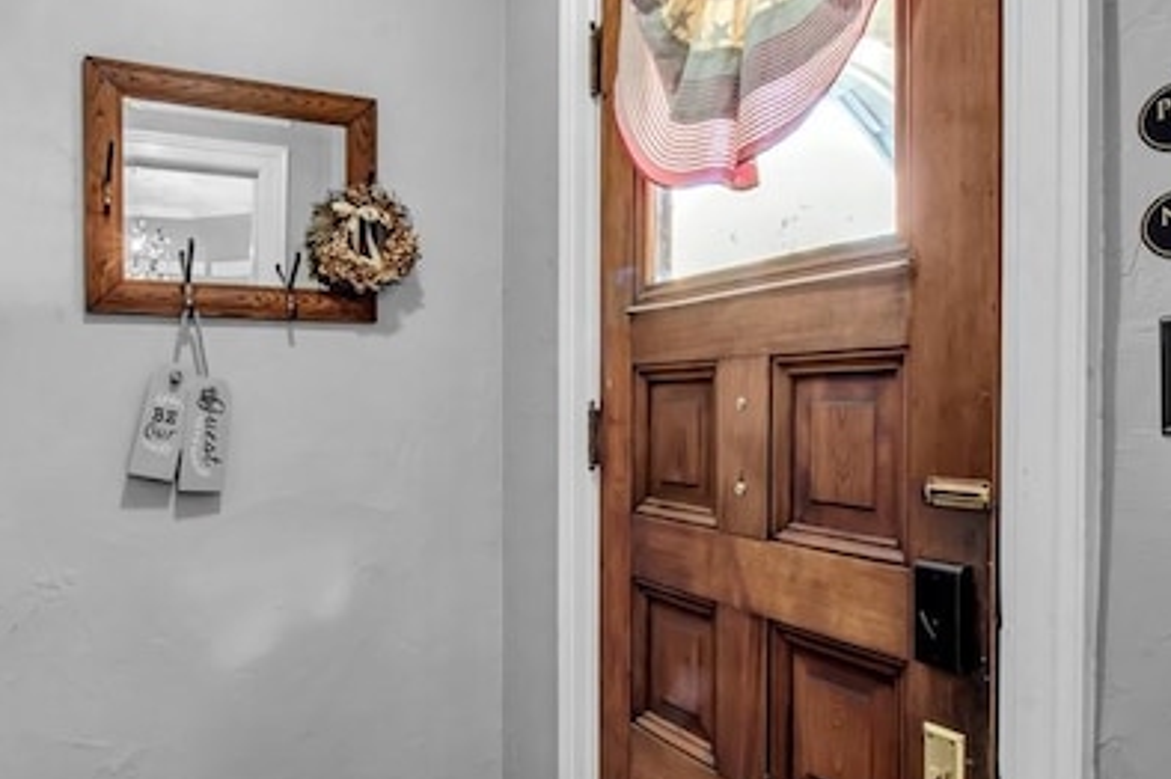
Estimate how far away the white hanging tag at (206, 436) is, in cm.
186.7
